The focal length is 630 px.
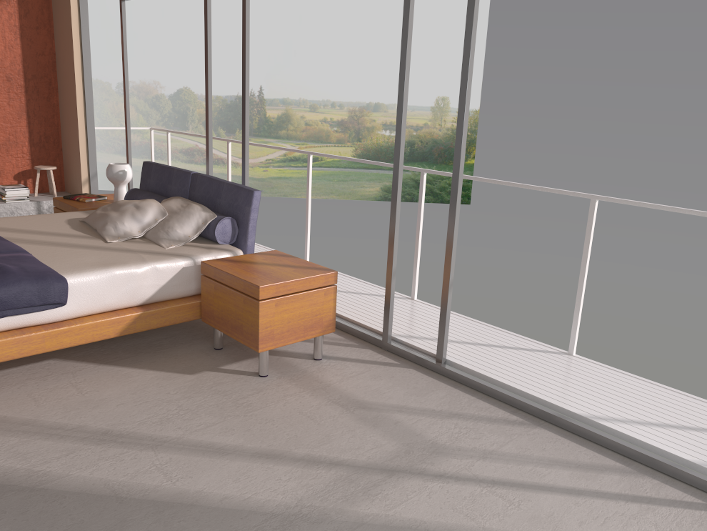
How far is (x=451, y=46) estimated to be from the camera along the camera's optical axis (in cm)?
2336

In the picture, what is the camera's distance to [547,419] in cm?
326

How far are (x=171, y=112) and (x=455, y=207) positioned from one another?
21876 millimetres

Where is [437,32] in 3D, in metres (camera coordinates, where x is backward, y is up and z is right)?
(-23.22, 8.53, 3.07)

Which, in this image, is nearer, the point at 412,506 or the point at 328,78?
the point at 412,506

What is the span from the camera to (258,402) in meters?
3.33

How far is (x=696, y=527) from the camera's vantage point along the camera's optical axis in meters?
2.50

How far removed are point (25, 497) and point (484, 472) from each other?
1893 mm

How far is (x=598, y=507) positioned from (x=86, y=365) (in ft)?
9.17

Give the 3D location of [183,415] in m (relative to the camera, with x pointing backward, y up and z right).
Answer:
(-3.16, -0.75, -0.85)

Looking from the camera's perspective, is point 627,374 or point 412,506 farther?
point 627,374

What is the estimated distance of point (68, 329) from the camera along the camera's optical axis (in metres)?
3.42

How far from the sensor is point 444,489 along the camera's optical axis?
105 inches

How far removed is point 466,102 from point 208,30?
2673mm

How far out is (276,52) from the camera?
23119 mm

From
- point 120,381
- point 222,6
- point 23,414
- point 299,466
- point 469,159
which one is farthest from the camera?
point 469,159

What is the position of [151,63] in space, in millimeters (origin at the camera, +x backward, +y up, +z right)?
(-23001, 7307, -7320)

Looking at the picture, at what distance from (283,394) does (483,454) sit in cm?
112

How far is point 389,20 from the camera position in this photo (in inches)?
907

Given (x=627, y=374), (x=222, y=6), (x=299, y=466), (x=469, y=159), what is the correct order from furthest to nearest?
(x=469, y=159), (x=222, y=6), (x=627, y=374), (x=299, y=466)

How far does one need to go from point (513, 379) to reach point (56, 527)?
238 centimetres

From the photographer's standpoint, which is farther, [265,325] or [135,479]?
[265,325]

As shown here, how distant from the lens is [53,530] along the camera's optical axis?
2302mm
